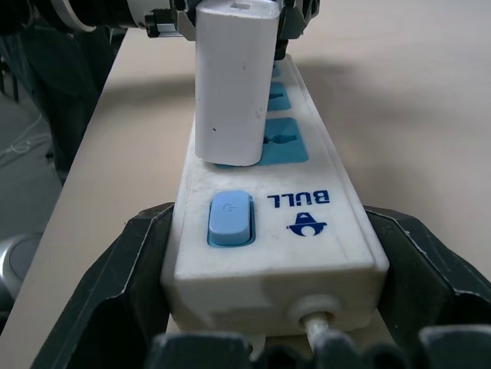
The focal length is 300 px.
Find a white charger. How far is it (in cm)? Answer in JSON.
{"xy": [234, 81], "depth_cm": 8.6}
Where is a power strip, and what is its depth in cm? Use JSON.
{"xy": [268, 231], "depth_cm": 7.8}
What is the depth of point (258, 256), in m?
0.072
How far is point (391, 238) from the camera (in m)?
0.073
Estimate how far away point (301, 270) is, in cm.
6.9
